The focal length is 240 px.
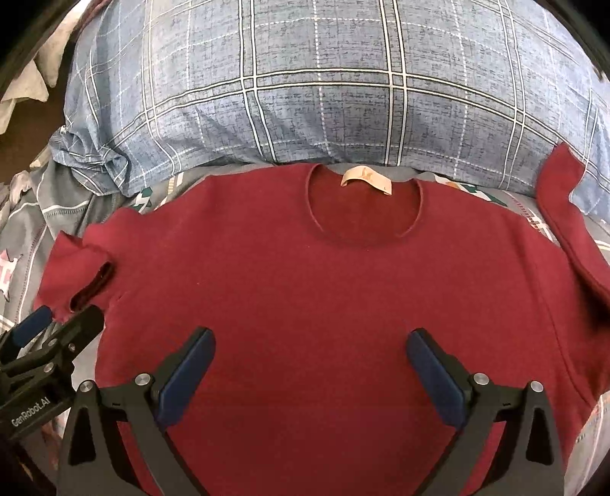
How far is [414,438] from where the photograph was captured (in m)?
0.08

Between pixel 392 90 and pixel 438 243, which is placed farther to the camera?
pixel 392 90

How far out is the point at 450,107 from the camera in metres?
0.17

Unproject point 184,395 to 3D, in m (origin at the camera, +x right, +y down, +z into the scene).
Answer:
(-0.049, 0.053, 0.072)

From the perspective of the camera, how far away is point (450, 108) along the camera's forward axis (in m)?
0.17

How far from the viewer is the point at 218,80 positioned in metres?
0.19

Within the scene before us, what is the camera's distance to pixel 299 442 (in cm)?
8.8

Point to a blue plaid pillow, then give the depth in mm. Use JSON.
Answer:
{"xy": [324, 84], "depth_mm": 187}

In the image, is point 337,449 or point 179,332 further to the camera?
point 179,332

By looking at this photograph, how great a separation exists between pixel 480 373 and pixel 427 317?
0.181 feet

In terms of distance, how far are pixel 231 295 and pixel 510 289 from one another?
18.9 centimetres

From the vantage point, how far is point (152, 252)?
166 millimetres

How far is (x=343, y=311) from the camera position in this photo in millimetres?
129

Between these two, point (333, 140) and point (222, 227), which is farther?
point (333, 140)

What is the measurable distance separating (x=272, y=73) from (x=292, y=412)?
28.4 centimetres

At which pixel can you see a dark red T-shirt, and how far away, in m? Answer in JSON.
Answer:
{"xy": [313, 289], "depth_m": 0.139}

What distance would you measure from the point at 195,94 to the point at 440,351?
1.058 feet

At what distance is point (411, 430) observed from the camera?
0.08 meters

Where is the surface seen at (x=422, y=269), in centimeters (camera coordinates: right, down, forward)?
(7.3, 0.6, 13.9)
